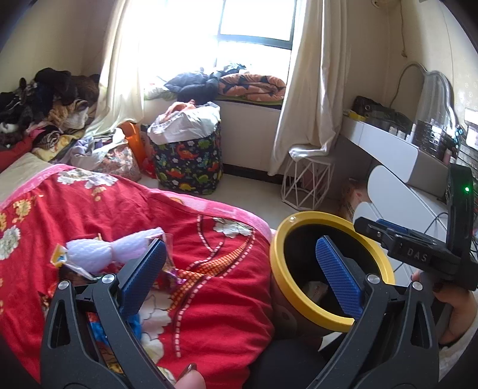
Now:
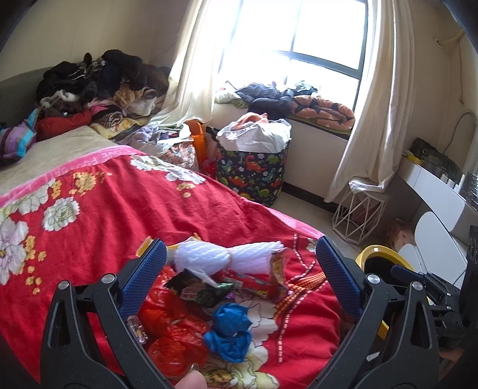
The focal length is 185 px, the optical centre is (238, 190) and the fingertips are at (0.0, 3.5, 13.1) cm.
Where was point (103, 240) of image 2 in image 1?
[33, 256]
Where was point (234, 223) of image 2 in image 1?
[135, 217]
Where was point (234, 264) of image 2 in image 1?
[117, 257]
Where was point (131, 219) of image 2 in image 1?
[52, 232]
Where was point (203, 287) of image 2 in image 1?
[82, 280]
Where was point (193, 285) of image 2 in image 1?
[75, 279]
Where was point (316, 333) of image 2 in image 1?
[225, 324]
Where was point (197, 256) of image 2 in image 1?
[75, 252]
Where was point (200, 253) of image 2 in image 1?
[78, 249]
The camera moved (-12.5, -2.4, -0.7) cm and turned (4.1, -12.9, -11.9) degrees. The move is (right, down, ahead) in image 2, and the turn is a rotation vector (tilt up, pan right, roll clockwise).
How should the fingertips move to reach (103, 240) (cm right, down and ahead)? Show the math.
Match in image 1: (33, 256)
Lens distortion: too large to triangulate
Depth by eye: about 23.1 cm
Right of the camera: about -21.9 cm
Down from the camera: about 8.1 cm
Offset = (right, down, depth) - fingertips = (-21.9, 8.1, 23.1) - (0.0, 3.5, 13.1) = (-21.9, 4.6, 10.0) cm
Between the fingers? no
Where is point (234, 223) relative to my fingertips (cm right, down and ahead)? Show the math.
Match in image 1: (135, 217)
Lens distortion: too large to triangulate
Depth by eye: about 35.4 cm
Right of the camera = (x - centre x) * depth / focal length = (234 - 238) * 35.4 / 185 = -0.8 cm
Down from the camera = (y - centre y) * depth / focal length = (223 - 190) * 35.4 / 185 = 6.3 cm
Offset = (right, down, depth) - fingertips = (-0.8, 6.3, 35.4) - (0.0, 3.5, 13.1) = (-0.8, 2.8, 22.3) cm
Between the fingers? no
